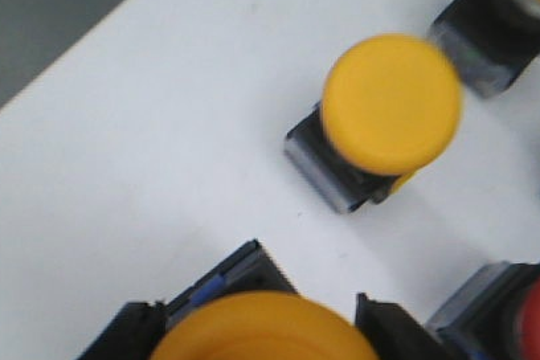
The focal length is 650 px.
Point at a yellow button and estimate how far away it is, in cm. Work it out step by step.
Location: (392, 93)
Edge pixels: (374, 172), (408, 36)
Size in pixels = √((408 − 374)² + (172 − 36)²) = 140 px
Real size ≈ 3.7 cm
Depth = focal length × real size / size in pixels = 650 × 3.7 / 140 = 17.2 cm
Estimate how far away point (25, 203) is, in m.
0.236
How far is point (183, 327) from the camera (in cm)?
10.2
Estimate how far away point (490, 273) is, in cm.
23.0
